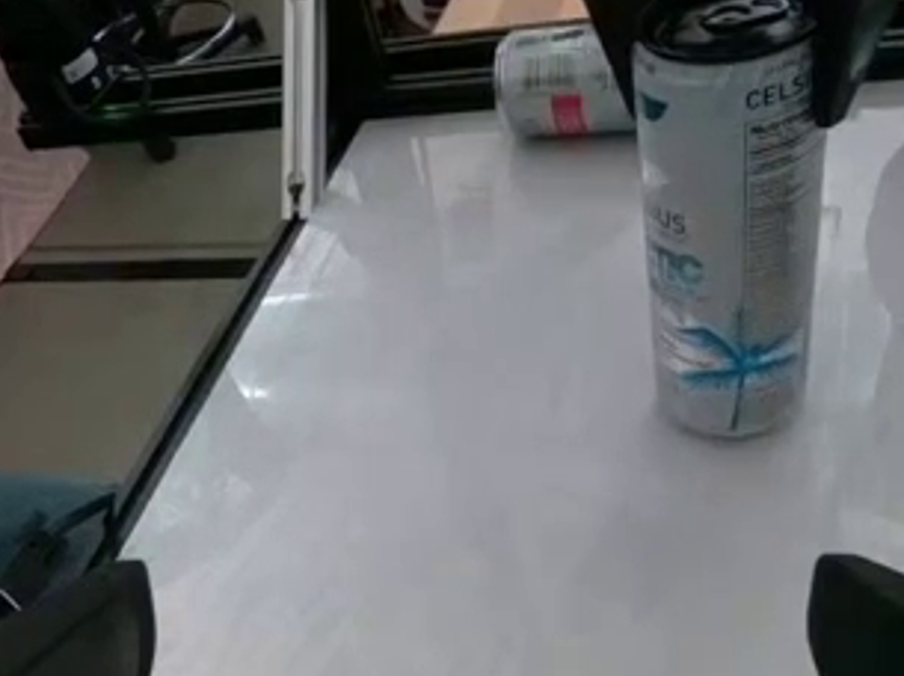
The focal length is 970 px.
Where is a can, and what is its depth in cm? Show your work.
Location: (555, 84)
Endpoints: (564, 28), (564, 134)
Size in pixels = 134 - 28 = 106 px
Real size ≈ 5.4 cm
Distance = focal length × real size / size in pixels = 970 × 5.4 / 106 = 49.4 cm
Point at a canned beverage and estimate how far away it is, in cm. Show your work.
Location: (727, 126)
Endpoints: (646, 208), (818, 201)
Size in pixels = √((818 - 646)² + (208 - 201)²) = 172 px
Real size ≈ 5.4 cm
Distance = focal length × real size / size in pixels = 970 × 5.4 / 172 = 30.5 cm
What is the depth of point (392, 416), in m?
0.43
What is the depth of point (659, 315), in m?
0.35
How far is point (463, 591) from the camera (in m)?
0.36
